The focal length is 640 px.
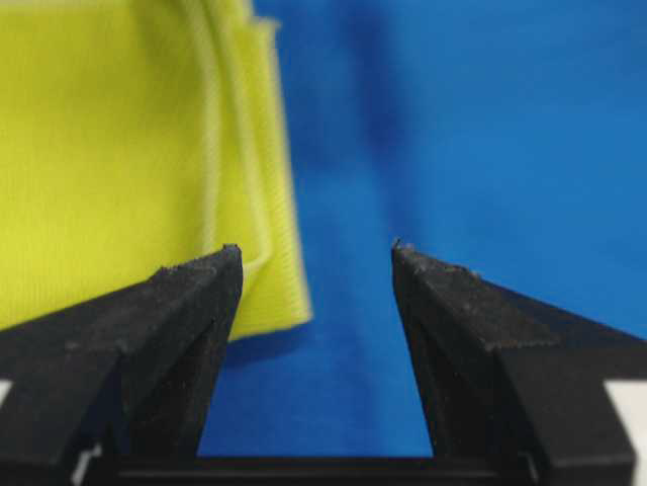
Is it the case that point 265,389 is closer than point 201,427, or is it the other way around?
point 201,427

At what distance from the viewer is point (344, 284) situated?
0.242 meters

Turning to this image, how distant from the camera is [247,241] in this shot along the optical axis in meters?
0.228

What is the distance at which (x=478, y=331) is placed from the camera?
0.101m

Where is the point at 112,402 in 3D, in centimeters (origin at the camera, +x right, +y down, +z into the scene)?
(-2.8, 2.3, 8.9)

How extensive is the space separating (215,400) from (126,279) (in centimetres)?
5.6

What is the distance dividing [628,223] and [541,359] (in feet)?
0.558

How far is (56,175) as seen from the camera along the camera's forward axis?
0.825 ft

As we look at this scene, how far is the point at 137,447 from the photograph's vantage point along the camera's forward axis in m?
0.102

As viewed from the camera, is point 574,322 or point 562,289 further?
point 562,289

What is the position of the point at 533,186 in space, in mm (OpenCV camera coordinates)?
(84, -20, 243)

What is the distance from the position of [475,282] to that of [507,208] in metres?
0.124

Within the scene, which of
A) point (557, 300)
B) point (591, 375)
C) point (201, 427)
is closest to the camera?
point (591, 375)

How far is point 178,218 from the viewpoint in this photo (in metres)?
0.237

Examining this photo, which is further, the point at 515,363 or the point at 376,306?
the point at 376,306

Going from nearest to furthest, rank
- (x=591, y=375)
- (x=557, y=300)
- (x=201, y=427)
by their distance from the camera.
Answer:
1. (x=591, y=375)
2. (x=201, y=427)
3. (x=557, y=300)

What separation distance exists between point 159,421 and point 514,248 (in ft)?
0.516

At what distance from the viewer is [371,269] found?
242 millimetres

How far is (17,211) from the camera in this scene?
9.85 inches

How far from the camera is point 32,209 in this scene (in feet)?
0.820

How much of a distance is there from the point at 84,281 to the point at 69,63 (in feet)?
0.296

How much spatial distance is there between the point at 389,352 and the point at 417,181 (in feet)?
0.216

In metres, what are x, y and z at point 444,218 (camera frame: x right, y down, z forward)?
(0.050, -0.008, 0.244)
